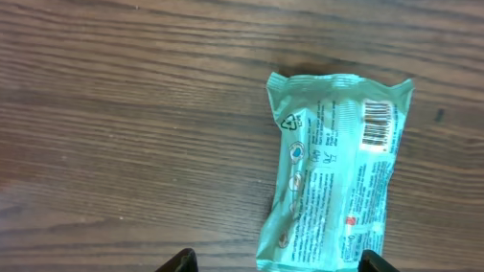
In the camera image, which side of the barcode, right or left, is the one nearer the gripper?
left
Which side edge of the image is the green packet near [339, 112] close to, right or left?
right
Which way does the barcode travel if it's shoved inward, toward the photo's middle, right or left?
left
